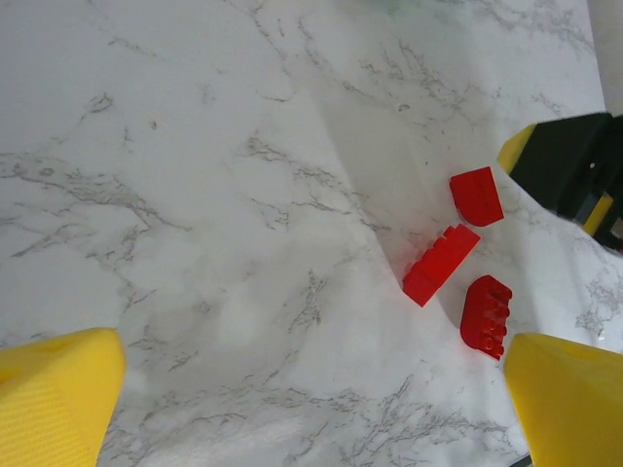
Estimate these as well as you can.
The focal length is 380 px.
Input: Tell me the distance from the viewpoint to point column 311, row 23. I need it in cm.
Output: ~27.7 cm
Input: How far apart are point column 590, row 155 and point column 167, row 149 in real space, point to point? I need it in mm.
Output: ~237 mm
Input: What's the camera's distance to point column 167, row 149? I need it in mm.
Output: ~211 mm
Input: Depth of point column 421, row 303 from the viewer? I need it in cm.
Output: ~27.8 cm
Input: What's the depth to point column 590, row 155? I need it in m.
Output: ~0.213 m
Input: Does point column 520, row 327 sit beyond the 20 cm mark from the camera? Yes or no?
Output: yes
